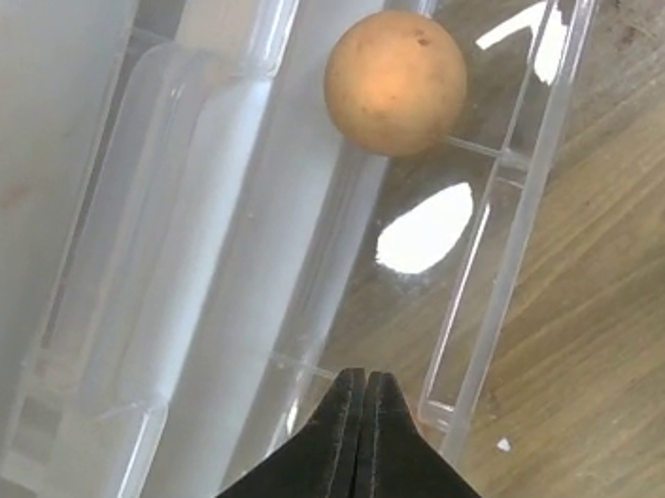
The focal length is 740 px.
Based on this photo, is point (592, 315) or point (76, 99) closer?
point (76, 99)

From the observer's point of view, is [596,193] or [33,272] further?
[596,193]

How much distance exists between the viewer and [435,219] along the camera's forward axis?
0.991 ft

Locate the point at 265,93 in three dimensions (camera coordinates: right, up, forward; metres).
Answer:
(-0.015, 0.036, 0.179)

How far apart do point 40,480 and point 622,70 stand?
0.797 ft

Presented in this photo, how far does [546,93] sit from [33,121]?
8.71 inches

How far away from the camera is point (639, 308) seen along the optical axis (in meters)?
0.280

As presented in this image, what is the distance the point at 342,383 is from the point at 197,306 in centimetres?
6.0

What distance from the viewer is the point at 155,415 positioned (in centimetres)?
18.6

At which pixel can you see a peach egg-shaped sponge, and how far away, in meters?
[395, 83], 0.190 meters

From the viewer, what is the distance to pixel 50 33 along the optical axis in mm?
111

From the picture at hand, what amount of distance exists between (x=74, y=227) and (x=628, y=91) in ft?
0.732

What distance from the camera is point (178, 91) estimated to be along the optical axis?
0.170m

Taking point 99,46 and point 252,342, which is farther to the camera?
point 252,342

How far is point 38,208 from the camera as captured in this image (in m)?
0.122

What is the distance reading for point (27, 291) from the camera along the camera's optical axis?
5.03 inches

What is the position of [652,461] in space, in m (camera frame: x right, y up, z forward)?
(0.127, -0.084, 0.278)

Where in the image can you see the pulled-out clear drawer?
[546,134]

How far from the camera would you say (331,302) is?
31.4 cm
